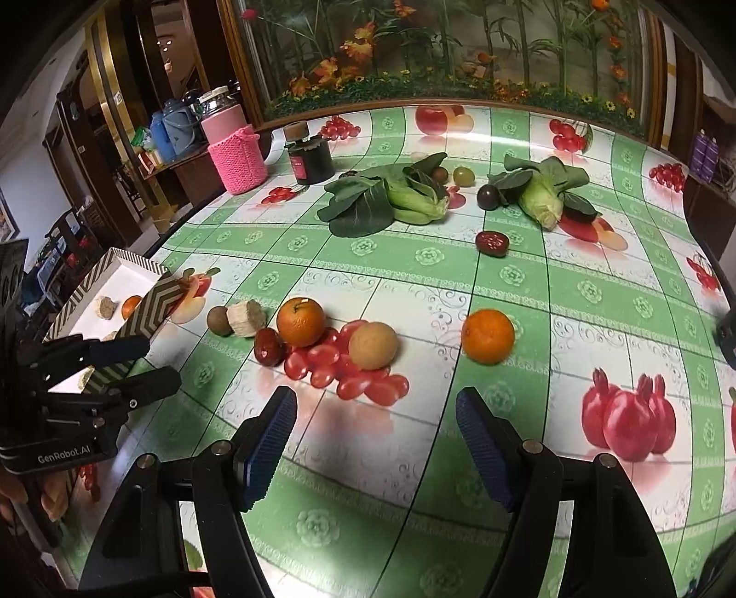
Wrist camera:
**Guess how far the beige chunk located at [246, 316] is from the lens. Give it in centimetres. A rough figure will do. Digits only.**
18

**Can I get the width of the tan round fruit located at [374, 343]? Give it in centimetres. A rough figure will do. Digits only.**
3

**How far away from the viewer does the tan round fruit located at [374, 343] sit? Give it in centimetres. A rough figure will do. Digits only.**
15

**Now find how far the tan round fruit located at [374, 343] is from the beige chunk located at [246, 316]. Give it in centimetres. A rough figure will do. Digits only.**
9

